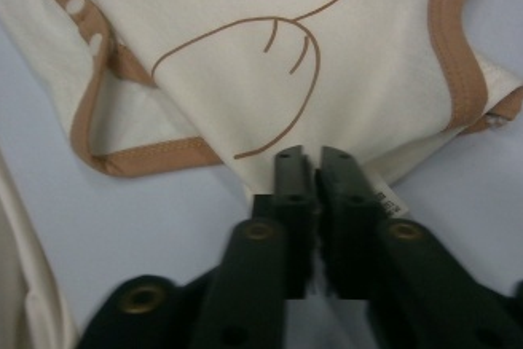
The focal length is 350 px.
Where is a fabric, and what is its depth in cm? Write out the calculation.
Location: (311, 58)
Edge pixels: (47, 80), (520, 80)
Apparent span = 520 - 47 = 473 px
Real span ~ 17.3 cm
Distance = focal length * real span / apparent span = 350 * 17.3 / 473 = 12.8 cm
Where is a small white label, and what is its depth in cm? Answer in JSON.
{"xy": [397, 207], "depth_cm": 8.9}
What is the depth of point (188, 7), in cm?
14.4
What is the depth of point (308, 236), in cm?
7.9
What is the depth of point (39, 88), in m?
0.14
